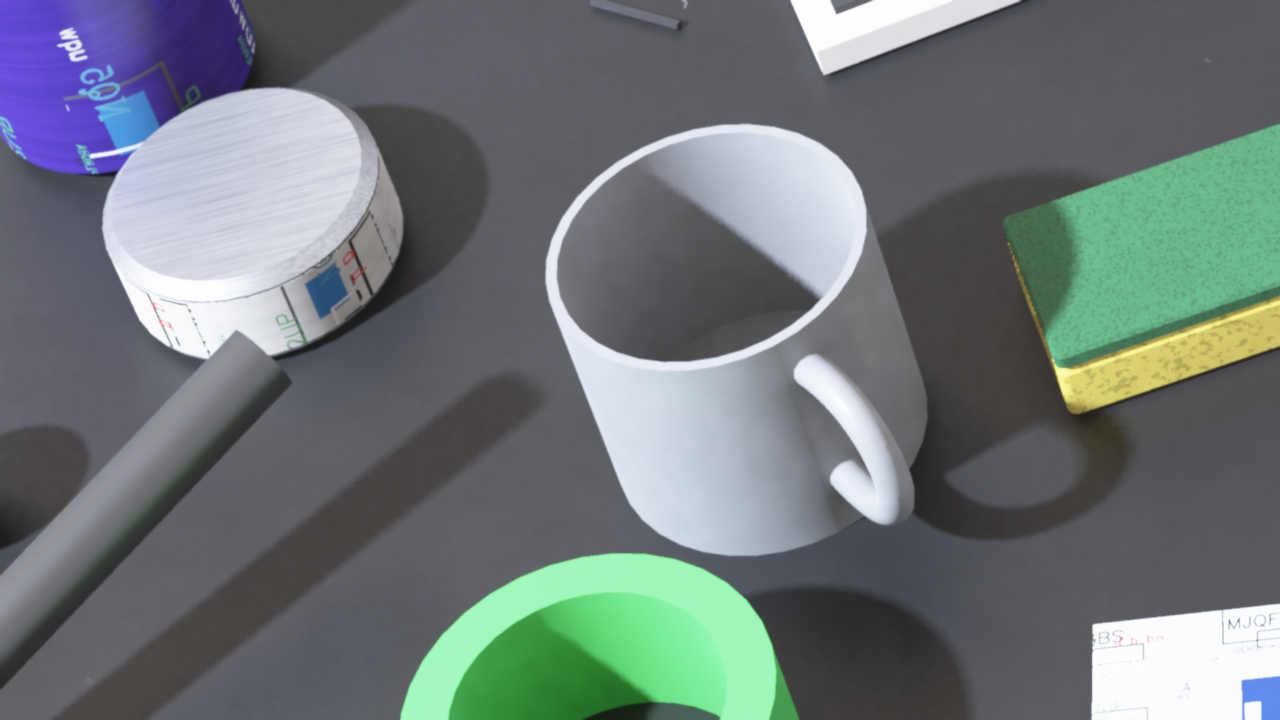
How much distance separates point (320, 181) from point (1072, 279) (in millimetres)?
233

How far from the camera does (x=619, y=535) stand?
1.610 meters

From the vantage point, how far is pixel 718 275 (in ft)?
5.361

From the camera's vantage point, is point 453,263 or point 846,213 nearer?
point 846,213

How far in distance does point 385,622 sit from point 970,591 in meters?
0.168

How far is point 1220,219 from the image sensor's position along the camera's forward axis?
159.7cm

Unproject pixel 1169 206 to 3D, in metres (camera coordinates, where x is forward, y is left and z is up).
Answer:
(1.605, -0.148, 0.043)

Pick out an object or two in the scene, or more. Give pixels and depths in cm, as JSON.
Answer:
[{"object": "mug", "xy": [726, 284], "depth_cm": 163.7}]

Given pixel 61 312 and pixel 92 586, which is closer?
pixel 92 586

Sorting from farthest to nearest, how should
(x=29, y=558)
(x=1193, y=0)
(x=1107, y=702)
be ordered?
(x=1193, y=0) > (x=29, y=558) > (x=1107, y=702)

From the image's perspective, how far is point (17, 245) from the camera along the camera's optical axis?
175.0cm

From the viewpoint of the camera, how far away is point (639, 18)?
1745mm

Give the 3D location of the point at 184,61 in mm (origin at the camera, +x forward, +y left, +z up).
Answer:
(1735, 138, 90)

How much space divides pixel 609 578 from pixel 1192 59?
0.265m

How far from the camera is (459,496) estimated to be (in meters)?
1.635

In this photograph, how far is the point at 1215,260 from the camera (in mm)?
1587

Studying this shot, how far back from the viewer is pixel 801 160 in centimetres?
158.8

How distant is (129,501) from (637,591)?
150 millimetres
